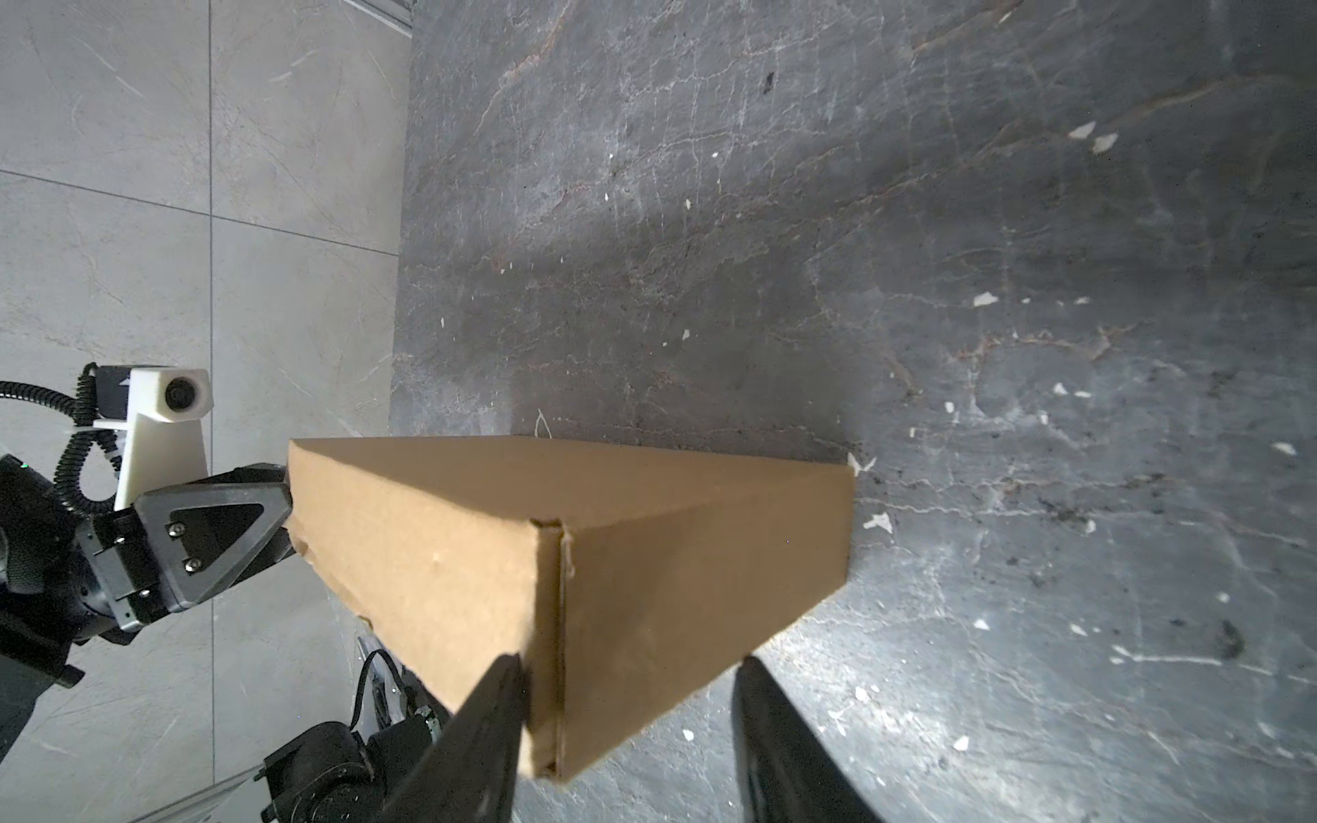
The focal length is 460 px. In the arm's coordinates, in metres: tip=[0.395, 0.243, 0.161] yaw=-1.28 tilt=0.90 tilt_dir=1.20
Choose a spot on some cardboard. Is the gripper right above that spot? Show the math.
Cardboard: pixel (628, 564)
Going straight down, the gripper lands at: (865, 543)
Error right in the image ~ -0.006 m
Error up in the image ~ 0.019 m, ignoring height (the point only appears below the landing spot because of the viewpoint)
Image right, in the arm's axes = (cos(yaw), sin(yaw)) = (cos(-1.28), sin(-1.28)) = (0.287, -0.958)
Image up, in the arm's axes = (-sin(yaw), cos(yaw)) = (0.958, 0.287)
Move = error right * image right + error up * image up = -0.006 * (0.287, -0.958) + 0.019 * (0.958, 0.287) = (0.016, 0.011) m
New position = tip + move = (0.395, 0.243) + (0.016, 0.011) = (0.411, 0.254) m
Length of the move = sqrt(0.016**2 + 0.011**2) = 0.019 m
Lined up (within 0.02 m)? 0.019 < 0.02, so yes
